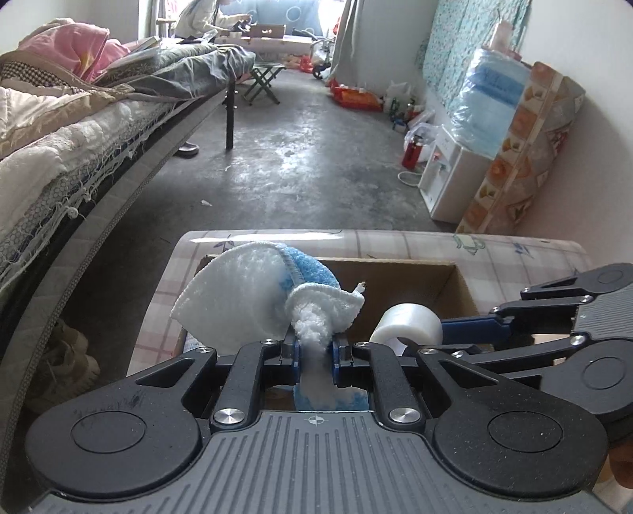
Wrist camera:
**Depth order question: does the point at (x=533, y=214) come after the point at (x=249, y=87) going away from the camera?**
No

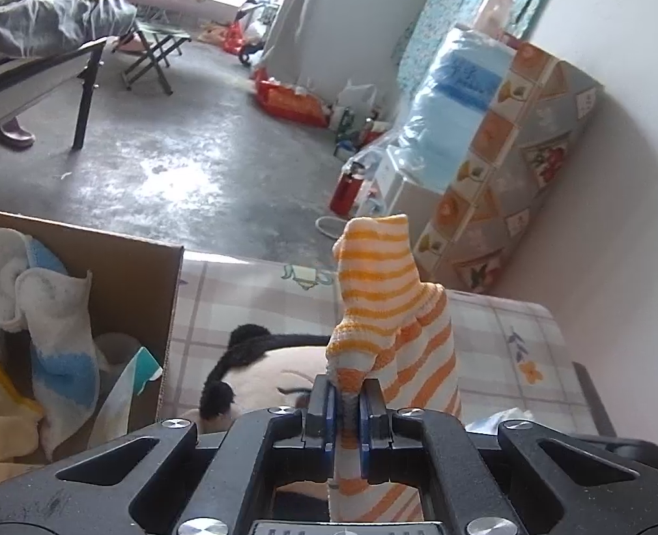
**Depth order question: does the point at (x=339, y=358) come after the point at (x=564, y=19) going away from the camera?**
No

